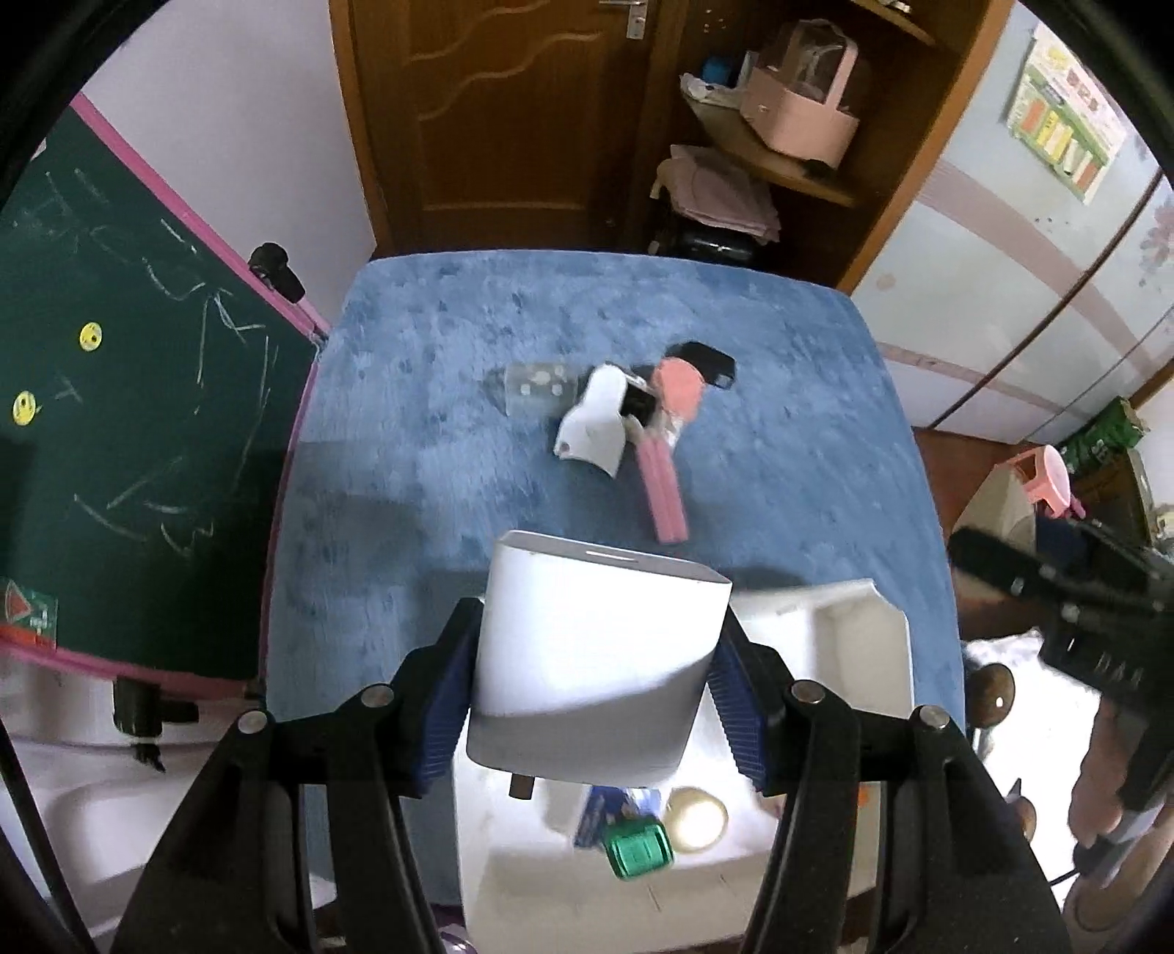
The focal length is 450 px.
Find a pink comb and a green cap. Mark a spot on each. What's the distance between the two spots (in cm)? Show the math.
Pink comb: at (660, 492), depth ≈ 34.6 cm
Green cap: at (638, 852), depth ≈ 20.1 cm
Difference in the image plane ≈ 21.2 cm
Depth difference = 34.6 − 20.1 = 14.5 cm
Total distance = √(difference in the image plane² + depth difference²) = √(21.2² + 14.5²) = 25.7 cm
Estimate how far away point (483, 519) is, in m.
0.349
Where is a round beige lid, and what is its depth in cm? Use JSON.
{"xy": [697, 819], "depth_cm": 26.1}
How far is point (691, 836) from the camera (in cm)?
25.2
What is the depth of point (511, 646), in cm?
9.2
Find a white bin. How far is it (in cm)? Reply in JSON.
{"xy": [866, 632], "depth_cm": 29.7}
